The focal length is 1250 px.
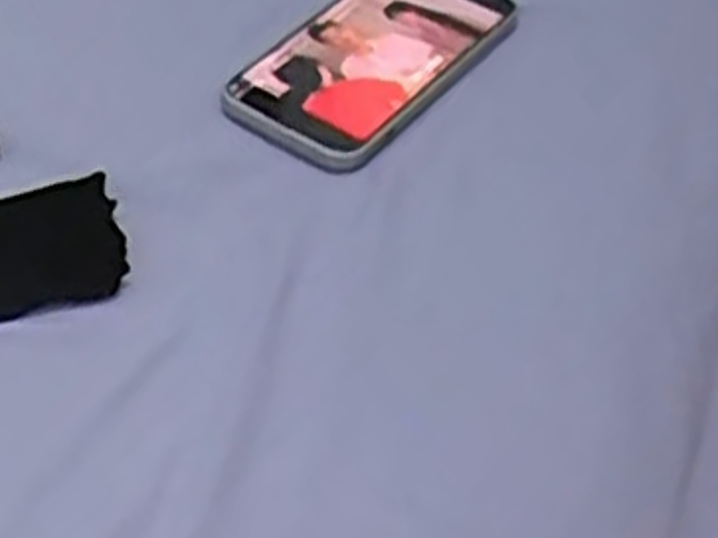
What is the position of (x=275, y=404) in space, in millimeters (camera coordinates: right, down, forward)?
(-30, 49, 453)

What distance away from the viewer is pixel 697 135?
598mm

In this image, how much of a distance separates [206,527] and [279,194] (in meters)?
0.173

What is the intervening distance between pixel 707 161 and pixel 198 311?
0.256 m

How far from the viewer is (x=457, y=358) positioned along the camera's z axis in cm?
48.6

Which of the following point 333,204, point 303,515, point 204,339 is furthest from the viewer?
point 333,204

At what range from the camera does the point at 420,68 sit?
0.600m

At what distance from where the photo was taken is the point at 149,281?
49.9 cm

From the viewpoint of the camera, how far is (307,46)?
1.984ft

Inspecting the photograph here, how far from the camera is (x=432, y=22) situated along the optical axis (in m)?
0.625

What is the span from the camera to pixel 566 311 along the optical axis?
0.520 metres

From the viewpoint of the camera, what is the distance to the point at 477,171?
54.8 centimetres

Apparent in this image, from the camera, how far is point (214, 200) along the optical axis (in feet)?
1.756

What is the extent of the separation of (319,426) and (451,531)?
60 mm

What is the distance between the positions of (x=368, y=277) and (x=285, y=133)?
101 mm

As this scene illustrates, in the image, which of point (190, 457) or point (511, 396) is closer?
point (190, 457)

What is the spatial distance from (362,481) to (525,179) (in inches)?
6.78

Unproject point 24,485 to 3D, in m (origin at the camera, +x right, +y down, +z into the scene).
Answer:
(-0.114, 0.074, 0.423)

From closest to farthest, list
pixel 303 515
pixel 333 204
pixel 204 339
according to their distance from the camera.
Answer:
pixel 303 515 < pixel 204 339 < pixel 333 204

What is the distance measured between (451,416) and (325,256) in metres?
0.085

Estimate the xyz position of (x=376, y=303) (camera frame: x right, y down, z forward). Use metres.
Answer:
(0.007, 0.014, 0.495)

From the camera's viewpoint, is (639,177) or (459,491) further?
(639,177)

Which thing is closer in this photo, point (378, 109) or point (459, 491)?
point (459, 491)
